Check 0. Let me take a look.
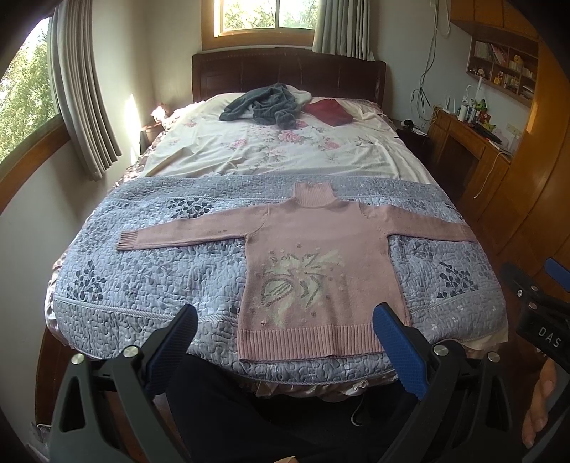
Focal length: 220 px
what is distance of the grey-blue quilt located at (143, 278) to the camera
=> I'd estimate 523 mm.
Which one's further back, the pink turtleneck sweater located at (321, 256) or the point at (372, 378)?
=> The pink turtleneck sweater located at (321, 256) is farther.
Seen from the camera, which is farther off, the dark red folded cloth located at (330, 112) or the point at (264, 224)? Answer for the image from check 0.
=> That's the dark red folded cloth located at (330, 112).
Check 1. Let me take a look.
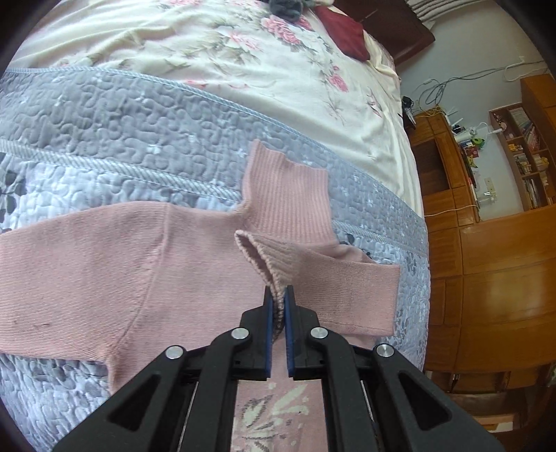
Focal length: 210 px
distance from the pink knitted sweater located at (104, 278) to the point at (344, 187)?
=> About 434 mm apart.
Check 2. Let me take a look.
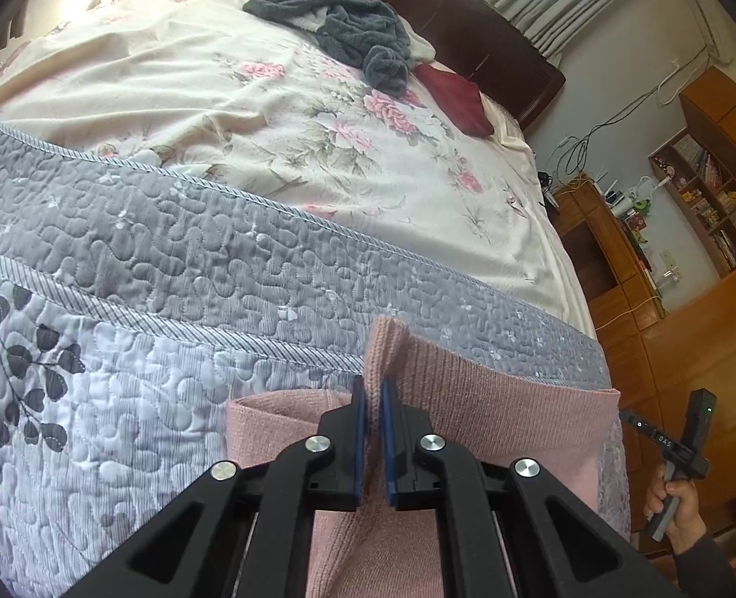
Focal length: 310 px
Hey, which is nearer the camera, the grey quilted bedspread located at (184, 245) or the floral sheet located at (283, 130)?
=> The closer one is the grey quilted bedspread.
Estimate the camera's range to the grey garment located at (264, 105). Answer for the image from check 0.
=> About 1321 mm.
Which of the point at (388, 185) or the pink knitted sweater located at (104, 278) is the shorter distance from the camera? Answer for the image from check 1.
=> Pretty sure it's the pink knitted sweater located at (104, 278).
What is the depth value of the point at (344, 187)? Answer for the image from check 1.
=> The depth is 419 mm.
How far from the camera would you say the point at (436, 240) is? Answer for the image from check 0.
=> I'd say 665 mm.
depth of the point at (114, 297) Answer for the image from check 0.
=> 468 mm.
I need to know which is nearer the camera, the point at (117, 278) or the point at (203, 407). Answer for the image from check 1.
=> The point at (203, 407), it seems.
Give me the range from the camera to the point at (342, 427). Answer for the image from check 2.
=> The point at (342, 427) sits about 86 mm away.
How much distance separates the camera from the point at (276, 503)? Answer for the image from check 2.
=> It's about 53 mm away.
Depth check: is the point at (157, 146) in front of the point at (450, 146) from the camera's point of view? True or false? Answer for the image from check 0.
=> true
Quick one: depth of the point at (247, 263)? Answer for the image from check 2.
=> Around 269 mm.
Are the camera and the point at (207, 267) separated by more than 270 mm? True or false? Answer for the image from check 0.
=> true
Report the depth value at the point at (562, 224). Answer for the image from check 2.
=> Roughly 1821 mm from the viewpoint.
